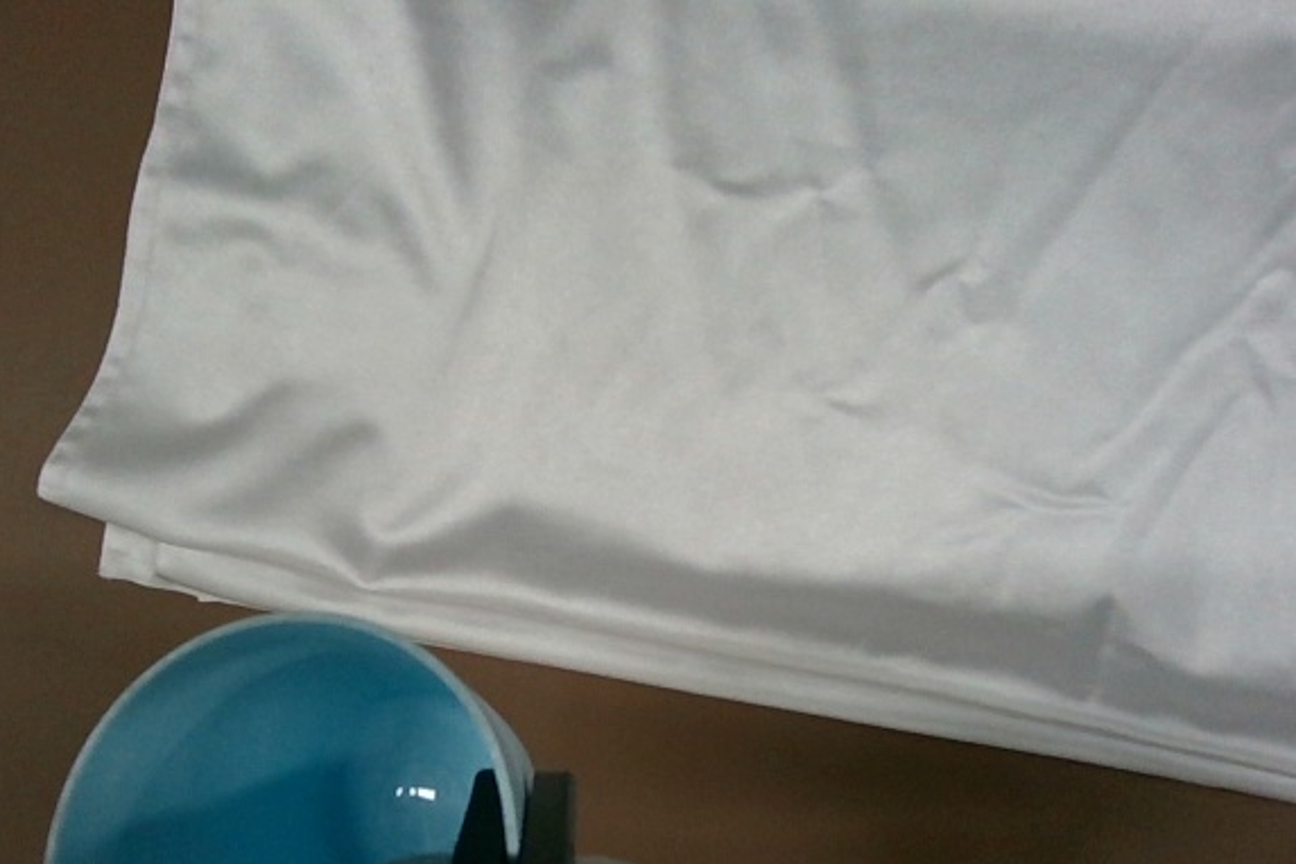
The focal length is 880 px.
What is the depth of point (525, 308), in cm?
36.5
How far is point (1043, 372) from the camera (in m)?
0.359
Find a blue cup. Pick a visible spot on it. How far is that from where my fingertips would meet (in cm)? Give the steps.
Where the fingertips would meet: at (524, 847), depth ≈ 16.4 cm
Blue cup: at (297, 749), depth ≈ 18.6 cm
Ahead = object depth - fingertip depth = 18.6 - 16.4 = 2.2 cm
Right of the fingertips ≈ -5.0 cm
Down from the fingertips ≈ -1.3 cm
Total distance = √(ahead² + right² + down²) = √(2.2² + (-5.0)² + (-1.3)²) = 5.6 cm
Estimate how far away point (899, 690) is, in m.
0.358
